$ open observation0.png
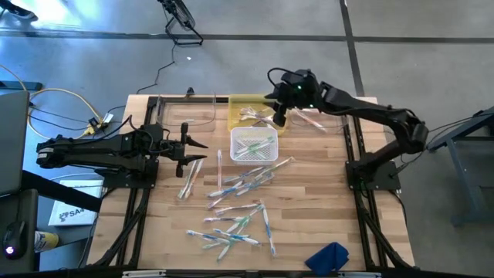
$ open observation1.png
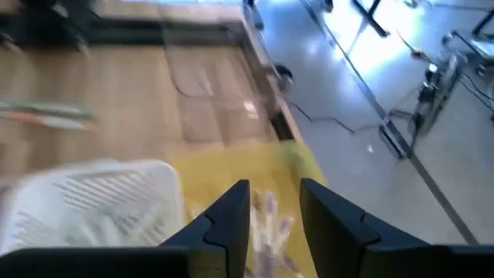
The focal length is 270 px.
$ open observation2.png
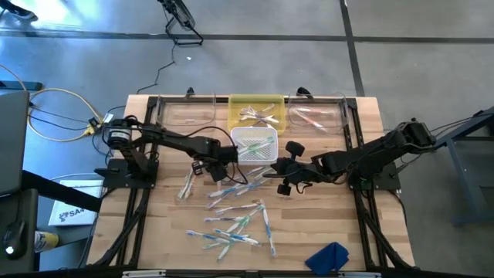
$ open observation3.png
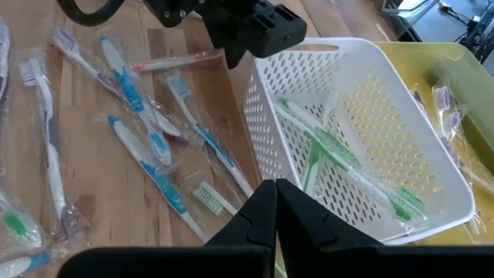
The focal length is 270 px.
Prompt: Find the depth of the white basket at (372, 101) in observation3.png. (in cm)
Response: ~28.8 cm

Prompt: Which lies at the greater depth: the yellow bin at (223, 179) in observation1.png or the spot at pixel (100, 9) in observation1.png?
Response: the spot at pixel (100, 9) in observation1.png

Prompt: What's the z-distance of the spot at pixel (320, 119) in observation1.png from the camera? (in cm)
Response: ~177.2 cm

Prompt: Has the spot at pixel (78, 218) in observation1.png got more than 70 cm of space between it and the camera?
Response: no

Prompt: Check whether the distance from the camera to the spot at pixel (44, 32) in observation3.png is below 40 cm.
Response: yes

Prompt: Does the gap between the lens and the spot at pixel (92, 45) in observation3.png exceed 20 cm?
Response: yes

